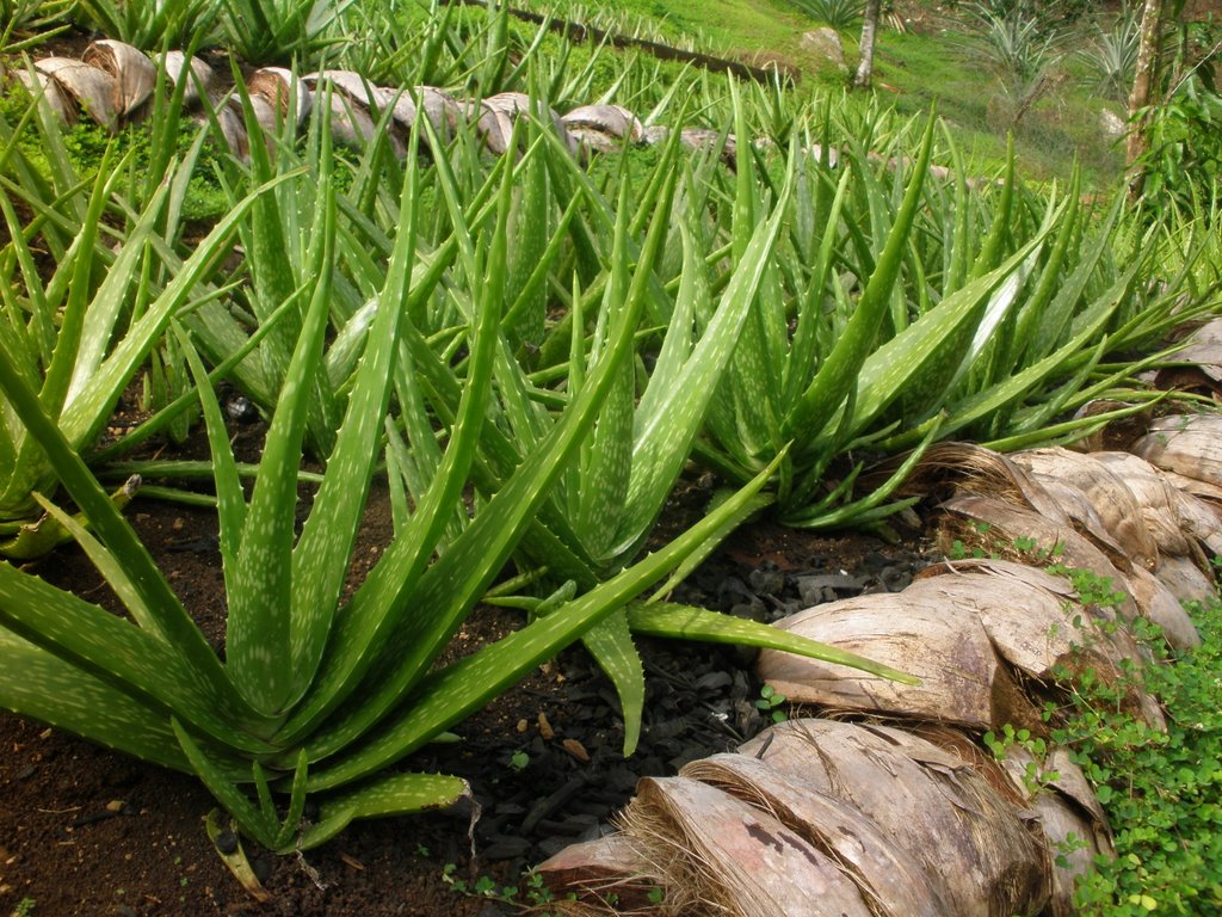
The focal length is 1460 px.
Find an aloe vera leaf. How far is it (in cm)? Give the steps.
Pixel: (493, 527)
Opposite edges: (316, 757), (668, 190)
Apparent size = √((668 - 316)² + (757 - 190)²) = 667 px
Physical size ≈ 42.7 cm
Distance = focal length × physical size / apparent size = 1460 × 42.7 / 667 = 93.5 cm
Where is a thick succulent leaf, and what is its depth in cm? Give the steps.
Pixel: (276, 530)
Opposite edges: (254, 707), (332, 204)
Apparent size = √((332 - 254)² + (707 - 204)²) = 509 px
Physical size ≈ 31.1 cm
Distance = focal length × physical size / apparent size = 1460 × 31.1 / 509 = 89.2 cm
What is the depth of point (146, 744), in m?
0.930
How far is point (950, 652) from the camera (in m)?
1.208
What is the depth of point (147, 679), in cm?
89.5
